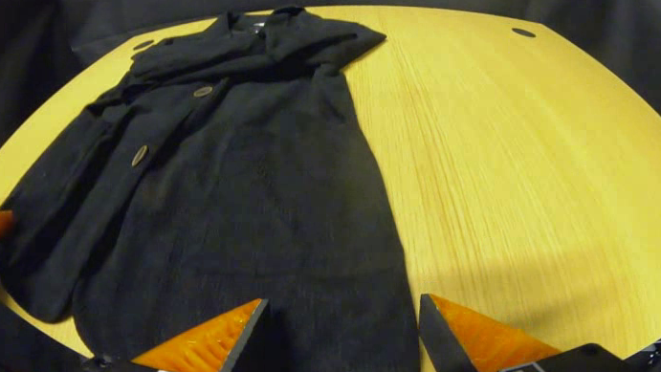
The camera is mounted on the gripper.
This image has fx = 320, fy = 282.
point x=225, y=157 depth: 24 centimetres.
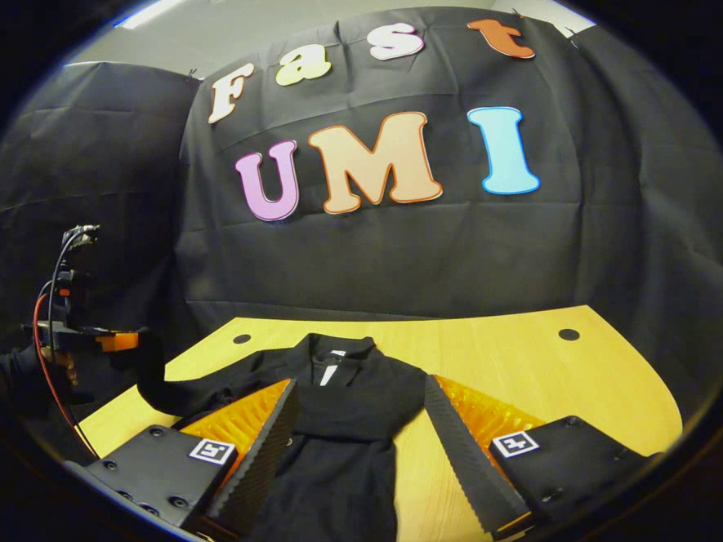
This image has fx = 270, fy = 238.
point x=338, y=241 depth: 84 centimetres.
